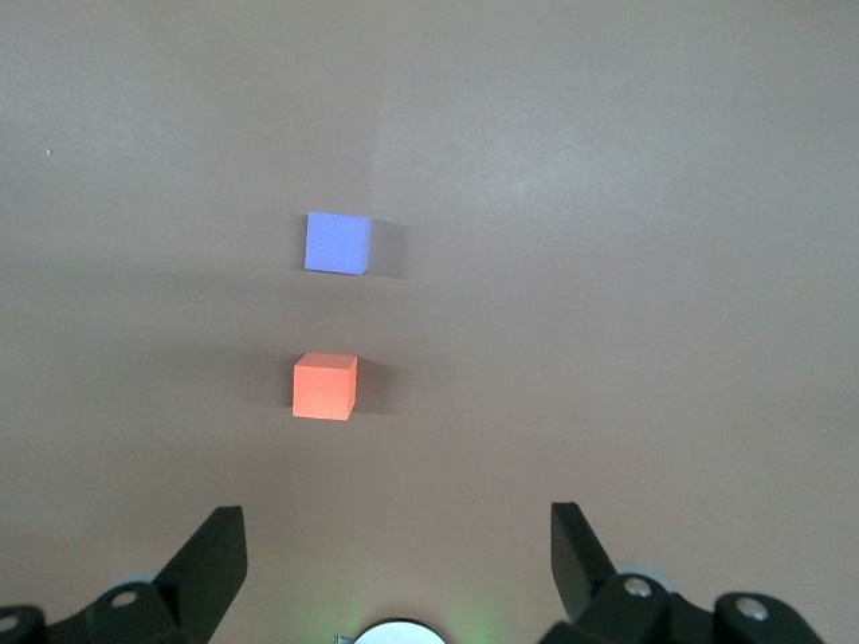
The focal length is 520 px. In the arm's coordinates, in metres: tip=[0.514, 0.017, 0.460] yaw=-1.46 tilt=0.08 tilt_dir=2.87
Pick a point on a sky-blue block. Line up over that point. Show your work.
Sky-blue block: at (338, 238)
Spot straight below the gripper: (431, 300)
Offset right in the picture: about -0.094 m
Offset up in the picture: about 0.076 m
Picture right, in the arm's axes = (cos(yaw), sin(yaw)) = (cos(-1.46), sin(-1.46)) = (0.111, -0.994)
Picture up, in the arm's axes = (-sin(yaw), cos(yaw)) = (0.994, 0.111)
Move = offset right * picture right + offset up * picture up = -0.094 * (0.111, -0.994) + 0.076 * (0.994, 0.111) = (0.065, 0.102) m
Goal = tip + move = (0.514, 0.017) + (0.065, 0.102) = (0.579, 0.119) m
Distance to move = sqrt(0.065^2 + 0.102^2) = 0.121 m
Lined up already (within 0.02 m)? 0.121 >= 0.02, so no
